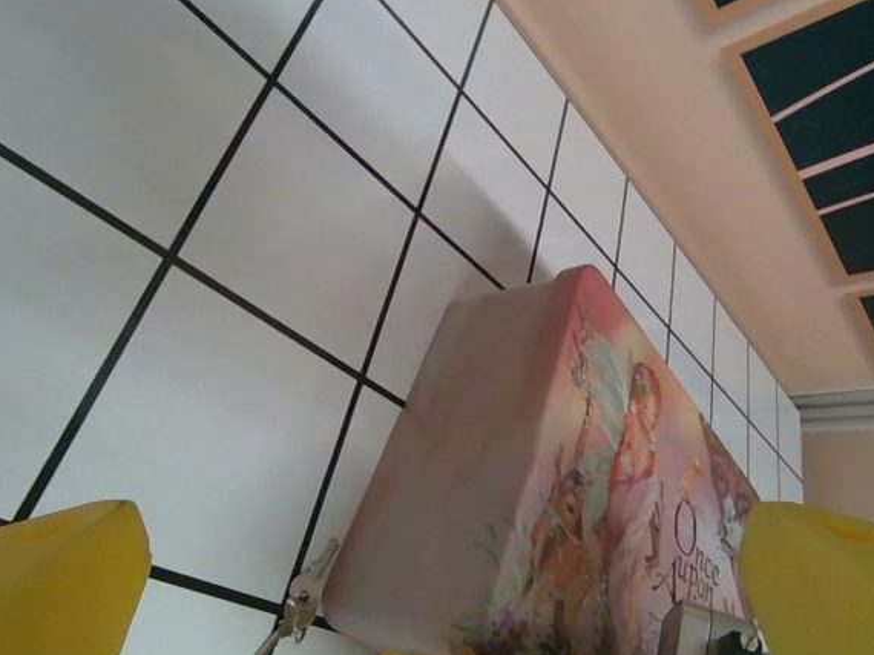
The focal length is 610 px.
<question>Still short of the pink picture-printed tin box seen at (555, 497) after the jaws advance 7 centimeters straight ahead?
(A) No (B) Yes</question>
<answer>(B)</answer>
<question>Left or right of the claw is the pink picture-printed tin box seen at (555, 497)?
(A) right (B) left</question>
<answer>(A)</answer>
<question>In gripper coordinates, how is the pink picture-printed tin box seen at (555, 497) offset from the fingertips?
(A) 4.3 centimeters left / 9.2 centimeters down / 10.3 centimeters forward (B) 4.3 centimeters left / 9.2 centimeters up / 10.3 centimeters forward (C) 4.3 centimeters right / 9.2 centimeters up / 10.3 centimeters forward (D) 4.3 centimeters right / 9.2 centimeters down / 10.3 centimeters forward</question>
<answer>(D)</answer>
